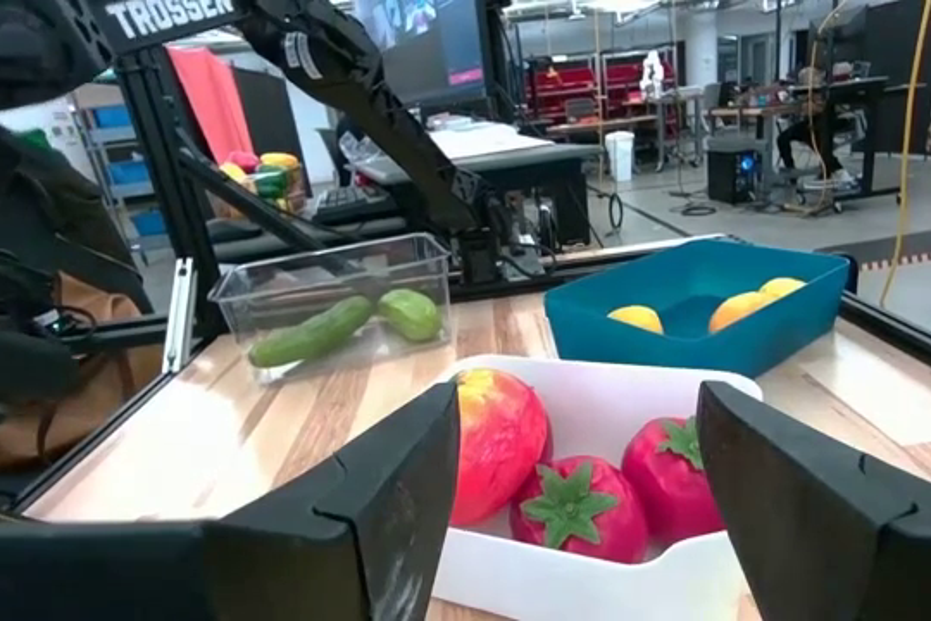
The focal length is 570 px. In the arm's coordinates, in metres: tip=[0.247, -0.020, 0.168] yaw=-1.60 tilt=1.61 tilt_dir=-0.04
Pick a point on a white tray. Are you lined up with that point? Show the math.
White tray: pixel (571, 578)
Going straight down, the gripper lands: below the picture
Offset right in the picture ≈ -0.003 m
Offset up in the picture ≈ 0.095 m
Picture right, in the arm's axes = (cos(yaw), sin(yaw)) = (cos(-1.60), sin(-1.60)) = (-0.029, -1.000)
Picture up, in the arm's axes = (-sin(yaw), cos(yaw)) = (1.000, -0.029)
Move = offset right × picture right + offset up × picture up = -0.003 × (-0.029, -1.000) + 0.095 × (1.000, -0.029) = (0.095, 0.000) m
Goal = tip + move = (0.247, -0.020) + (0.095, 0.000) = (0.342, -0.020) m
Length of the move = √(0.095² + 0.000²) = 0.095 m
Lined up (within 0.02 m)? 0.095 ≥ 0.02, so no
